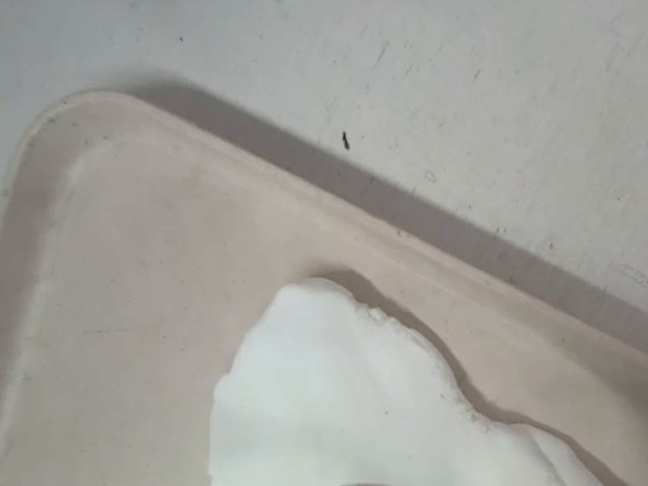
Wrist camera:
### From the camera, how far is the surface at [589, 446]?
127 millimetres

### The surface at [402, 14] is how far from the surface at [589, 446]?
118 millimetres

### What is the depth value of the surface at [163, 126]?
188 millimetres

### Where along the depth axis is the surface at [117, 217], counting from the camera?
199 millimetres

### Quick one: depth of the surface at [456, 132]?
149 millimetres

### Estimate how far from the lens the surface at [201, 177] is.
185 millimetres

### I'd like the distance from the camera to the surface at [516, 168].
141 millimetres

